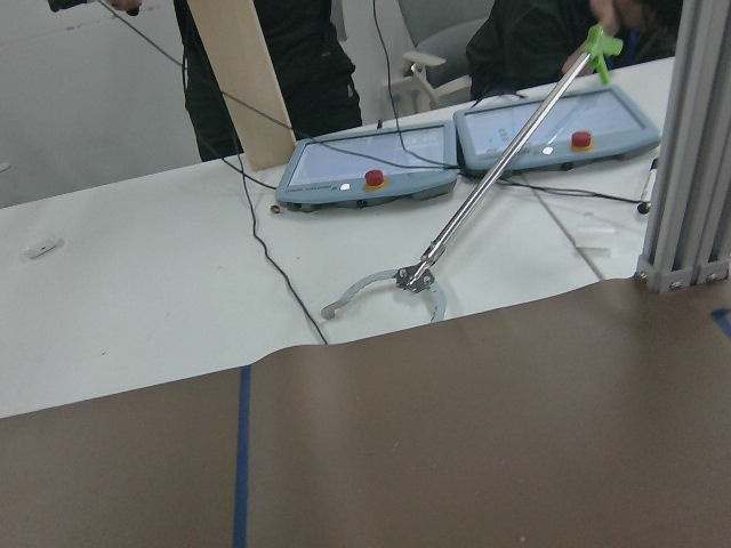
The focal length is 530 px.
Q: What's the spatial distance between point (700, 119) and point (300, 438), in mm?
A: 367 millimetres.
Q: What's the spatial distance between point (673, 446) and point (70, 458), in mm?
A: 452 millimetres.
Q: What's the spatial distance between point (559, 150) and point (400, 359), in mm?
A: 476 millimetres.
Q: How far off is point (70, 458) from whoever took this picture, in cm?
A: 43.4 centimetres.
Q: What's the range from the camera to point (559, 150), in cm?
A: 76.2 centimetres.
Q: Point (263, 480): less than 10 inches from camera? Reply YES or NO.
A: NO.
